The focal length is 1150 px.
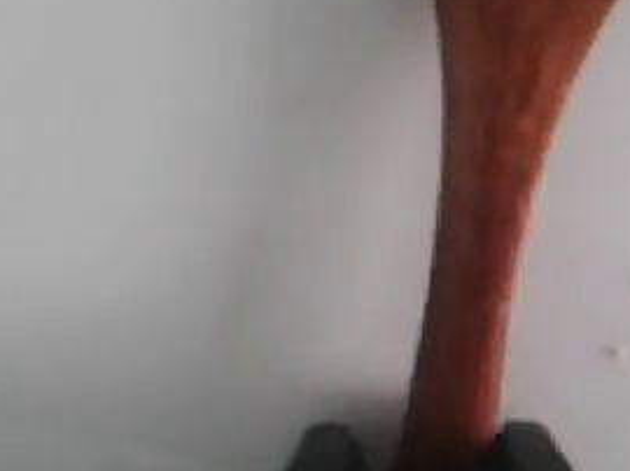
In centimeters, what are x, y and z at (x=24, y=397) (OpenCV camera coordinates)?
(-3.1, 1.7, 12.8)

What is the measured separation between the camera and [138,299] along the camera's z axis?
0.12 metres

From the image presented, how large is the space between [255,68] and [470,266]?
1.26 inches

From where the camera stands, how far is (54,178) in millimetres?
124

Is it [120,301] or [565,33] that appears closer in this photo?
[565,33]

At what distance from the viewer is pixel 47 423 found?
0.13 meters

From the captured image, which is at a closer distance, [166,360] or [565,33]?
[565,33]

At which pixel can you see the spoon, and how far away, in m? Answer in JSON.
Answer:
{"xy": [505, 59], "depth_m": 0.104}

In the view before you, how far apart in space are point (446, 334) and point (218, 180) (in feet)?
0.10

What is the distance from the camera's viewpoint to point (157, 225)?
0.406 ft

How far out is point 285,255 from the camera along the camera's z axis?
0.12 meters

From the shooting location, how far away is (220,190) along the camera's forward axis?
0.12 m

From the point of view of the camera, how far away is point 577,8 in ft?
0.34

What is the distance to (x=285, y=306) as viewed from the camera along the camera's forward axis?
124mm

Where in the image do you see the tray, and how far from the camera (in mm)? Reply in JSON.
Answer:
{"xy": [40, 129], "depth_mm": 123}

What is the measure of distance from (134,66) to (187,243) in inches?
0.76

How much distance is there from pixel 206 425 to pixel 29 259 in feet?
0.09

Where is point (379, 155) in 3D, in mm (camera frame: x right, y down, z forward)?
(7, -8, 120)
